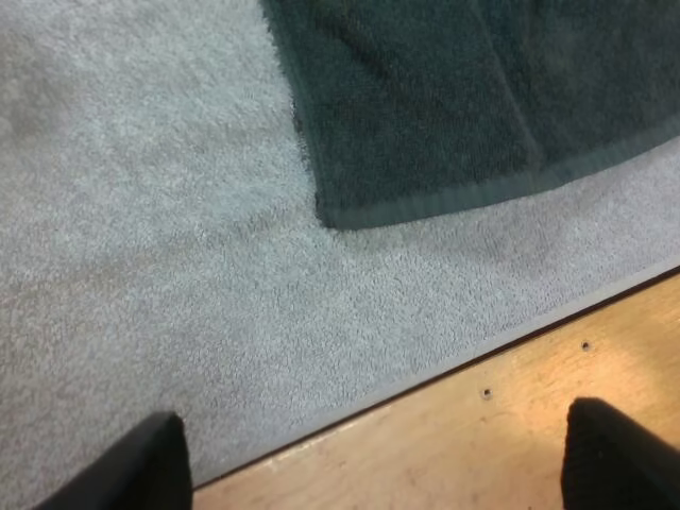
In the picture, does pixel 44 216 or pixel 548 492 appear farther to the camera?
pixel 548 492

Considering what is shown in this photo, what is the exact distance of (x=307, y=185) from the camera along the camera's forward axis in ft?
1.055

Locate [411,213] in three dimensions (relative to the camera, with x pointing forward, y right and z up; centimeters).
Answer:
(33.0, 2.9, 2.7)

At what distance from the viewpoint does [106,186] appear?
291 millimetres

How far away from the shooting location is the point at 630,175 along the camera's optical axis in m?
0.387

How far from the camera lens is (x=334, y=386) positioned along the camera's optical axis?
31.9 cm

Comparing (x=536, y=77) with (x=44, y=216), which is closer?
(x=44, y=216)

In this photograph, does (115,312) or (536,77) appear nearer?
(115,312)

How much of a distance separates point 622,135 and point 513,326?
0.445ft

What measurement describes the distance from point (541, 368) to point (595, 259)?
0.073 m

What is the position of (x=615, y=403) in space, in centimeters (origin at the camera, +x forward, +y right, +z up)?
(37.2, 14.9, -7.8)

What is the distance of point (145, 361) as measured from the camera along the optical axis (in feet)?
0.955

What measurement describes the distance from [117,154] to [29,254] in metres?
0.057

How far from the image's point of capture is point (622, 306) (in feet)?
1.238

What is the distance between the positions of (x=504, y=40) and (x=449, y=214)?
0.326 ft

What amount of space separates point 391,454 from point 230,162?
164mm

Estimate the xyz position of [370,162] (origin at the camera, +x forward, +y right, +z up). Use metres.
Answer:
(0.326, 0.008, 0.053)

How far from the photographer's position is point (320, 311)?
0.319 m

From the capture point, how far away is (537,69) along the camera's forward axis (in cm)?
36.7

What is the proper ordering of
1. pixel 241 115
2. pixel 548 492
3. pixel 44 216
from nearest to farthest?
pixel 44 216, pixel 241 115, pixel 548 492

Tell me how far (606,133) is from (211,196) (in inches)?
9.14

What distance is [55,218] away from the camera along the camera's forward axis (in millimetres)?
284

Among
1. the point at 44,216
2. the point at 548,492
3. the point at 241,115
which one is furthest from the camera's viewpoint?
the point at 548,492
